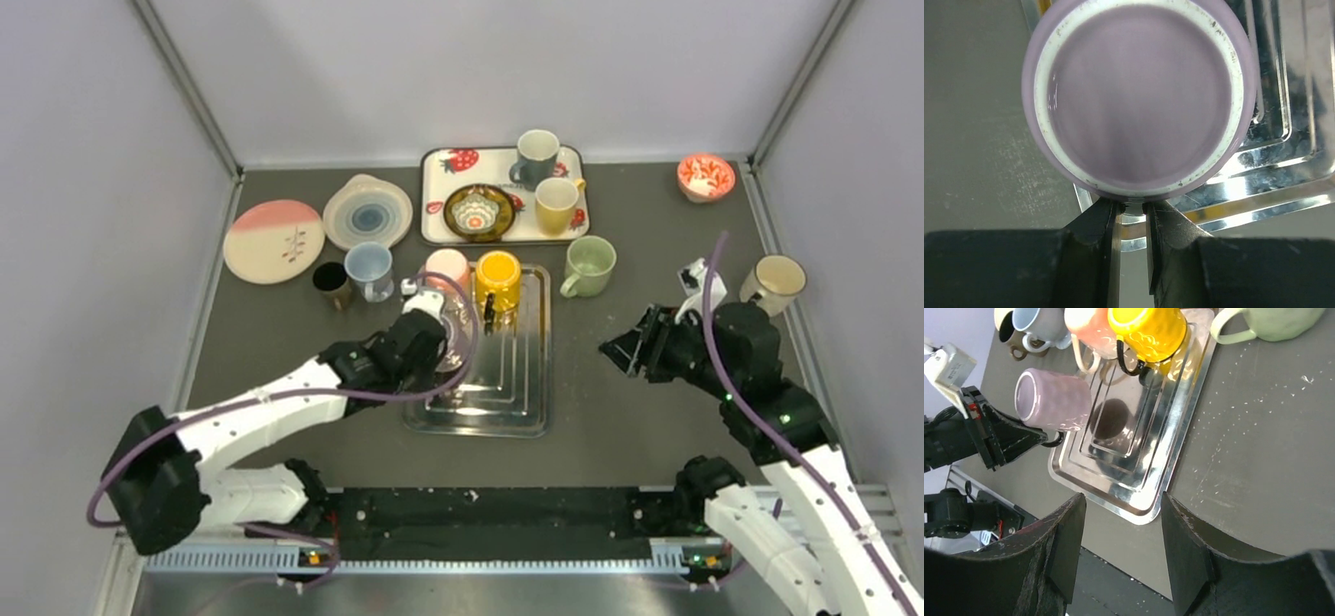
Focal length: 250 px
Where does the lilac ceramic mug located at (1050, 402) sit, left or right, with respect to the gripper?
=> left
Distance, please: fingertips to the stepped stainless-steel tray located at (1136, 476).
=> 9.5 inches
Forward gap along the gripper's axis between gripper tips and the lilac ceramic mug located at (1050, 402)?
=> 8.0 inches
